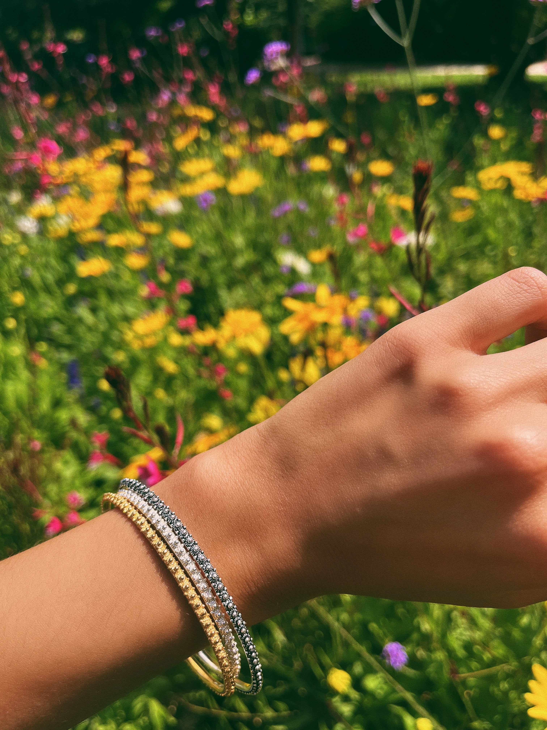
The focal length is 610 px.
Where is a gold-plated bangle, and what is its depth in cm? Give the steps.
Location: (187, 594)
Edge pixels: (110, 492), (233, 693)
Apparent size = √((233 − 110)² + (693 − 492)²) = 236 px
Physical size ≈ 6.3 cm
Depth = focal length × physical size / apparent size = 610 × 6.3 / 236 = 16.3 cm
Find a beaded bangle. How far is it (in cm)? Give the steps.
Location: (211, 581)
Edge pixels: (134, 479), (261, 688)
Apparent size = √((261 − 134)² + (688 − 479)²) = 245 px
Physical size ≈ 6.6 cm
Depth = focal length × physical size / apparent size = 610 × 6.6 / 245 = 16.4 cm
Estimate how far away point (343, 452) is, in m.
0.154
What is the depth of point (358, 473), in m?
0.151
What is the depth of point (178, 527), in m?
0.163
